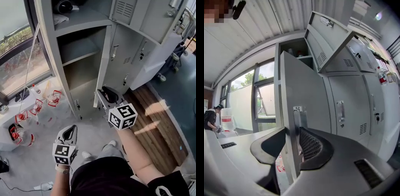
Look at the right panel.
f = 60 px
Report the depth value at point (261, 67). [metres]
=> About 1.257 m.
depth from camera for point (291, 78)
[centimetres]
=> 12.0 cm or so.
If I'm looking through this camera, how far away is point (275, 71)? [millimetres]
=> It's 339 mm away.
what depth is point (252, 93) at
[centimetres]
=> It's about 103.2 cm away.
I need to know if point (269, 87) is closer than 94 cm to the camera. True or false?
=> false
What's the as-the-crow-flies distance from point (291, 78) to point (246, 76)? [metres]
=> 2.104 m or so.
